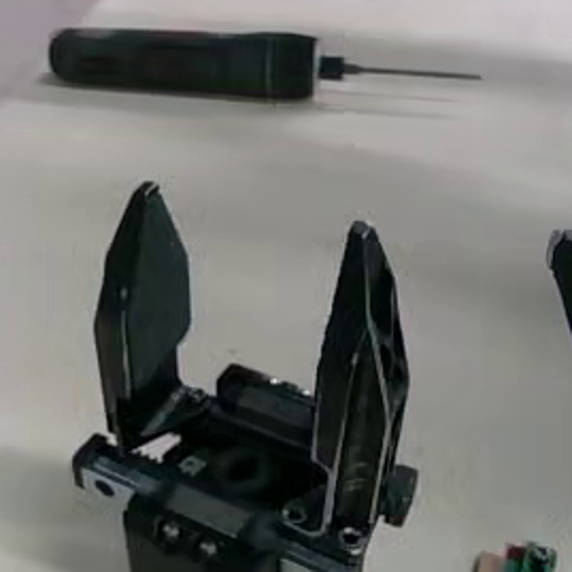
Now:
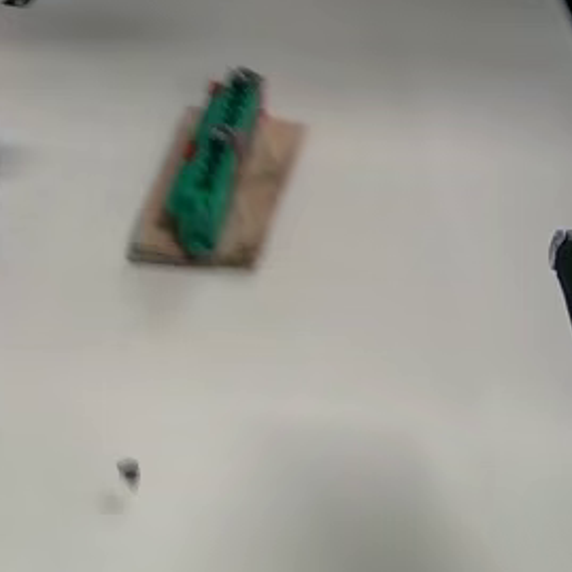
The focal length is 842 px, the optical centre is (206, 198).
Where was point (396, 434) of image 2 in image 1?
out of view
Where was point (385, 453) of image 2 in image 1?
out of view
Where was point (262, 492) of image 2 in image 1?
out of view
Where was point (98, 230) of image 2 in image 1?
out of view
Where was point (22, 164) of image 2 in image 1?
out of view
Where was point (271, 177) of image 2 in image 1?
out of view
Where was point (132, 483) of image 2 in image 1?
out of view
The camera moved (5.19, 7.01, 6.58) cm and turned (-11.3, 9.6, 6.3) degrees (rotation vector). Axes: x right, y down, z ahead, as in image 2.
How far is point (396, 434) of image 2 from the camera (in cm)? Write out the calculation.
Same point in image 1: out of view, so can't triangulate
Depth by eye ≈ 14.6 cm
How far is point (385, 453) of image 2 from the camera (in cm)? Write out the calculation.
Same point in image 1: out of view, so can't triangulate
Depth by eye ≈ 14.4 cm
